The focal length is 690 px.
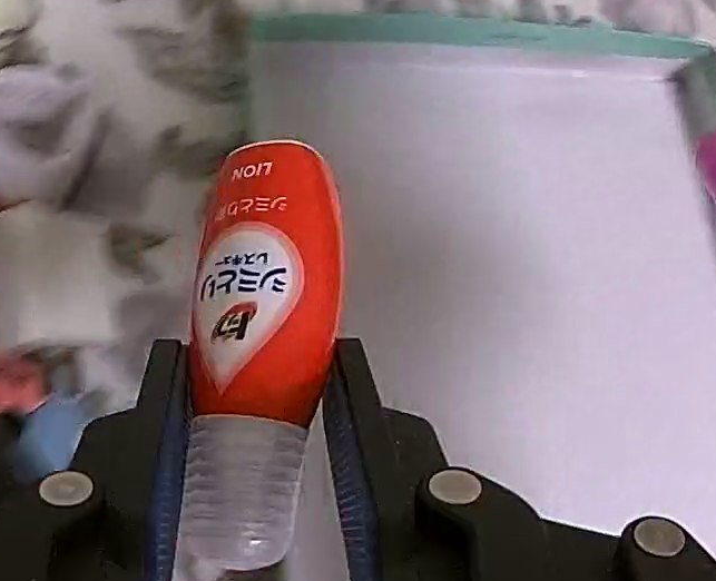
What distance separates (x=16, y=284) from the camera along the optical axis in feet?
0.606

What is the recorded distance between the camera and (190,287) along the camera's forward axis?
237mm

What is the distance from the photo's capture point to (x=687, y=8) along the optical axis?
0.338 m

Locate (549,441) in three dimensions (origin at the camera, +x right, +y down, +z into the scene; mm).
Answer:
(74, 59, 253)

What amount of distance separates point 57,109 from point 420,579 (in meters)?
0.199

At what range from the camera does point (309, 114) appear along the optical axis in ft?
0.855

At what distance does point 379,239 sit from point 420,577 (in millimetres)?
187

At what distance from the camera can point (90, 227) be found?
8.32 inches

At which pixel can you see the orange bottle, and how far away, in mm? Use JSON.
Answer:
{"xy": [264, 278], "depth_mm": 114}

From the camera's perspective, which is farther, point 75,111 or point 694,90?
point 694,90

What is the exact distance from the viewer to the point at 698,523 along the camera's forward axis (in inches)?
10.30

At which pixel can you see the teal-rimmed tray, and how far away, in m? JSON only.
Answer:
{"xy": [476, 30], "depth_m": 0.262}

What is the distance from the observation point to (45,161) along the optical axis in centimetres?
19.3

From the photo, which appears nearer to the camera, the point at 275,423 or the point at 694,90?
the point at 275,423

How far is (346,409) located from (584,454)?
0.181 m

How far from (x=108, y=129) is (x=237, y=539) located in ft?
0.600

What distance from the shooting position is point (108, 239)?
23.4 cm

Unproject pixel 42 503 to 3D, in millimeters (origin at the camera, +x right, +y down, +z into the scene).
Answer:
(-38, 28, 76)

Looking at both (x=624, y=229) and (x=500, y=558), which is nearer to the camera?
(x=500, y=558)
